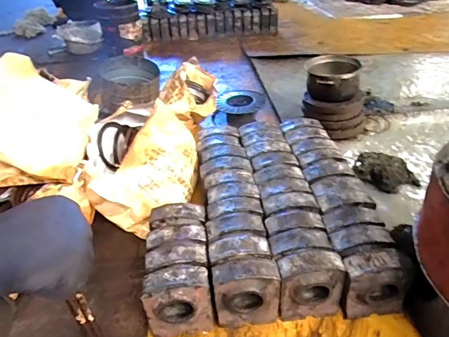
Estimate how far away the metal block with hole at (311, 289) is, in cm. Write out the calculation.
Opposite edges: (311, 249), (311, 316)
Physical span ≈ 16.5 cm
Span in pixels = 316 - 249 = 67 px
Focal length ≈ 370 px
Depth = focal length · physical span / span in pixels = 370 · 16.5 / 67 = 91.1 cm
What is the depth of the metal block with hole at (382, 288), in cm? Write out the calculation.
Opposite edges: (346, 281), (412, 281)
Physical span ≈ 16.1 cm
Span in pixels = 412 - 346 = 66 px
Depth = focal length · physical span / span in pixels = 370 · 16.1 / 66 = 90.3 cm
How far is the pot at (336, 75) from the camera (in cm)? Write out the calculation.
Opposite edges: (304, 66), (361, 66)
Physical span ≈ 22.4 cm
Span in pixels = 361 - 304 = 57 px
Depth = focal length · physical span / span in pixels = 370 · 22.4 / 57 = 145.4 cm
